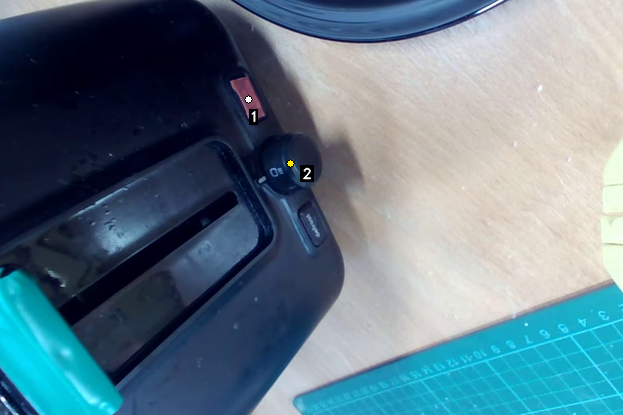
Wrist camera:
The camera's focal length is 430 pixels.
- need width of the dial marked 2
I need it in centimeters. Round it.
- about 4 cm
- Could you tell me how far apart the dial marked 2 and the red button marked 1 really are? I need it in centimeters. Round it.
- about 5 cm
